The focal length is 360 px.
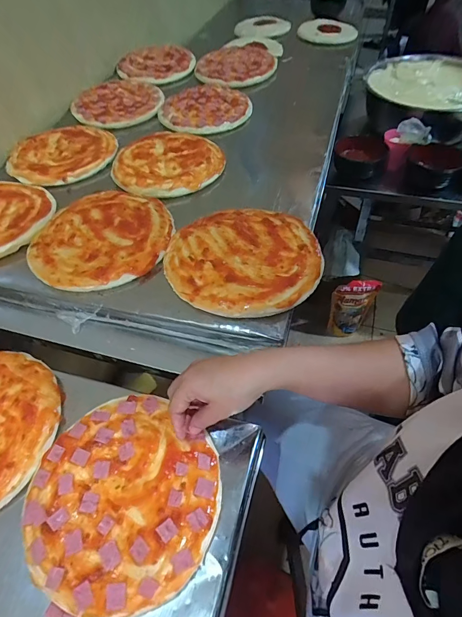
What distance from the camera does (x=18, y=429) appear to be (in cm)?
41.3

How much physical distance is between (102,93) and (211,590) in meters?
0.940

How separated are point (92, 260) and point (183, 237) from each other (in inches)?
5.02

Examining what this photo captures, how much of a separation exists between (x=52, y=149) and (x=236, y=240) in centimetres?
45.4

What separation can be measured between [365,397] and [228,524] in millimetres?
188

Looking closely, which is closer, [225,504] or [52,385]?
[225,504]

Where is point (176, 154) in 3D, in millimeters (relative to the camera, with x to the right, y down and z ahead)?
(-100, -283, 660)

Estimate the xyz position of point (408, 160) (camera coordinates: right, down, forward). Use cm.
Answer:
(47.4, -39.5, 95.6)

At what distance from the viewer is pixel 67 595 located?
0.328m

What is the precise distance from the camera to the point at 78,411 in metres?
0.451

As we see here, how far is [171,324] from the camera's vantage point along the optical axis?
1.474 ft

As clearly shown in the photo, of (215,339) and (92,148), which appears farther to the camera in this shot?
(92,148)

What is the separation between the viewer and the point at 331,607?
270mm

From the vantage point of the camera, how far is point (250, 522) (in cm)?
102.9

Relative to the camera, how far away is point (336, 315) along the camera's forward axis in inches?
49.43

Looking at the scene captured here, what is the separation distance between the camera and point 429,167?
0.974 m

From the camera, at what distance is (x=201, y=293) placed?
17.12 inches

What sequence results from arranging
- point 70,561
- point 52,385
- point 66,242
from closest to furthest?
point 70,561, point 52,385, point 66,242

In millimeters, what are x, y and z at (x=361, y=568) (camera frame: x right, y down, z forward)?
(96, 190, 262)

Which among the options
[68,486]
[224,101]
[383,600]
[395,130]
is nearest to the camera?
[383,600]

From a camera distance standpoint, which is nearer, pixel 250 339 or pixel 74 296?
pixel 250 339

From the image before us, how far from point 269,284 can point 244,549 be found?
873mm

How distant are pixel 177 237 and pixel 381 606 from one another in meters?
0.433
